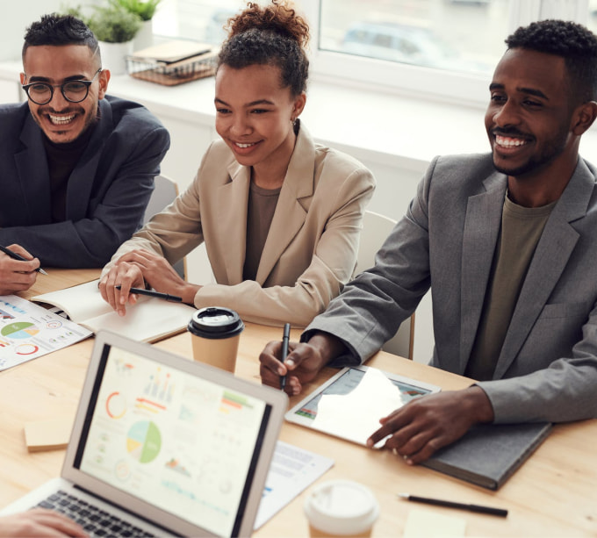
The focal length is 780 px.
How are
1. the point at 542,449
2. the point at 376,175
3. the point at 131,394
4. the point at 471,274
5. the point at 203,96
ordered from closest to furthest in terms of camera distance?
the point at 131,394 → the point at 542,449 → the point at 471,274 → the point at 376,175 → the point at 203,96

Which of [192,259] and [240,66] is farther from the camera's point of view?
[192,259]

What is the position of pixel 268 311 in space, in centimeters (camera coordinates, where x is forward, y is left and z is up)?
(169, 7, -9)

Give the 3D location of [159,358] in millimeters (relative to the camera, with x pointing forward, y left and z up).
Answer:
(1015, 181, -117)

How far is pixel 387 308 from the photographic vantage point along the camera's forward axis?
1.69 meters

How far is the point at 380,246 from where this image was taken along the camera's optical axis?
2029 mm

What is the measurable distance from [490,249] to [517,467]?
58 cm

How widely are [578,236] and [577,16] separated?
57.9 inches

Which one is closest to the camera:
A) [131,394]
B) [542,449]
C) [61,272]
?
[131,394]

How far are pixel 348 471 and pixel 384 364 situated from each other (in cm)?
38

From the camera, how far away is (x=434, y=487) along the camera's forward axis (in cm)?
116

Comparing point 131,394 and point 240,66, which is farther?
point 240,66

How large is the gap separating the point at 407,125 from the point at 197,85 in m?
1.04

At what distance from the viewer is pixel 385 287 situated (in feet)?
5.67

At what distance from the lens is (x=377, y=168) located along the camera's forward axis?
2.72m

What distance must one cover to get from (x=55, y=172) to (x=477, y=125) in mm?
1532

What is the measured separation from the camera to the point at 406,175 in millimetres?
2658

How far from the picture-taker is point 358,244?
6.29 feet

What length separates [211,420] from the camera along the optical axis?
0.96 m

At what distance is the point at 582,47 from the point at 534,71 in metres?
0.10

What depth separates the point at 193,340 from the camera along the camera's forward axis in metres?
1.40

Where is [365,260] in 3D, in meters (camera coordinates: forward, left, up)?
(2.04, -0.18, 0.02)

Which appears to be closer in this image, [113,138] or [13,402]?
[13,402]
